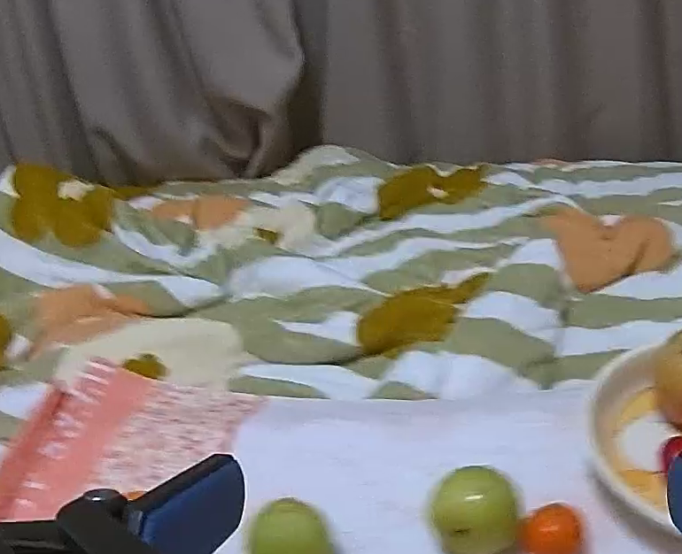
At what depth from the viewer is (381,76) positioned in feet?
4.883

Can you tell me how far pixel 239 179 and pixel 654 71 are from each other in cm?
101.1

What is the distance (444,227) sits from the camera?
1.167m

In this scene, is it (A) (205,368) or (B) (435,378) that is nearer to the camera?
(B) (435,378)

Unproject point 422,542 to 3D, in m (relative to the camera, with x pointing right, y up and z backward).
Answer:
(0.046, -0.162, -0.380)

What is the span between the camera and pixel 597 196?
47.25 inches

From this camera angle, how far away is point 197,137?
151.9cm

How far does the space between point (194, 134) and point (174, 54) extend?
0.195 meters

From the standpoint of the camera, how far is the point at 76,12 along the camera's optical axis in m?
1.384

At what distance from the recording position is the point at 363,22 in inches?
55.60

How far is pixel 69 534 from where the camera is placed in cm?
9.0

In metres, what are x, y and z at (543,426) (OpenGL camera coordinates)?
(0.143, -0.107, -0.450)

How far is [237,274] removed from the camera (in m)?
1.104

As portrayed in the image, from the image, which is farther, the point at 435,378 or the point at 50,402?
the point at 435,378

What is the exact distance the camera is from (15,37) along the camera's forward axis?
146.8cm

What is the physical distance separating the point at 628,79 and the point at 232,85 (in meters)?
0.900

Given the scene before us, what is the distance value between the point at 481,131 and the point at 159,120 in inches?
30.00

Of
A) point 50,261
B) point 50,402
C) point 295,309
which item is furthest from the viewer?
point 50,261

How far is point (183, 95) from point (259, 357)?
832 mm

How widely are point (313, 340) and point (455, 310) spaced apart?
7.79 inches

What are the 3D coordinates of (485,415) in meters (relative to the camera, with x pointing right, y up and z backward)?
(0.106, -0.103, -0.475)

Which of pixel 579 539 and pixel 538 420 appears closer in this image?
pixel 579 539

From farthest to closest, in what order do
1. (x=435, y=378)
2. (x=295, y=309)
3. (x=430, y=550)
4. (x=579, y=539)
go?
(x=295, y=309)
(x=435, y=378)
(x=430, y=550)
(x=579, y=539)
